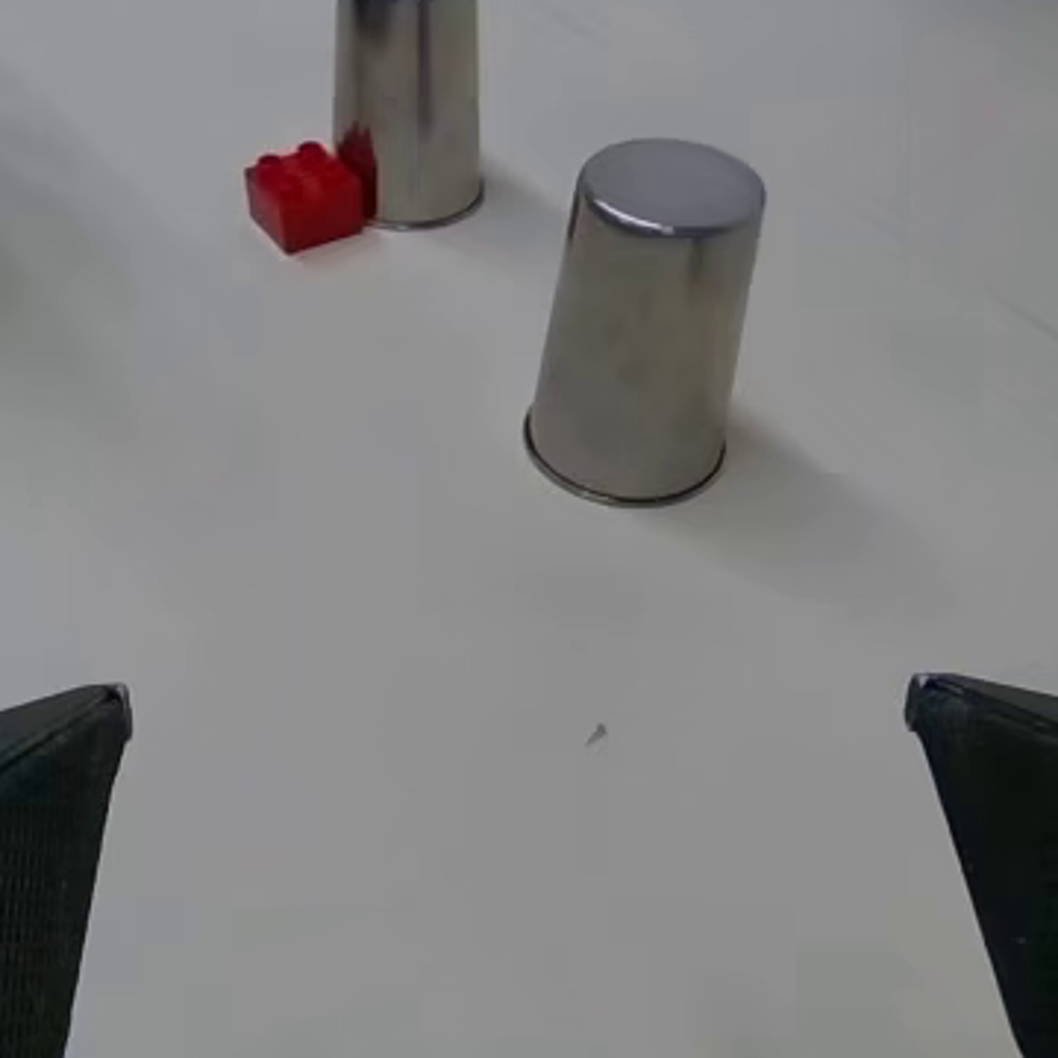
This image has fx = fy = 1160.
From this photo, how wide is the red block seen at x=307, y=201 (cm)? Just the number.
3.9
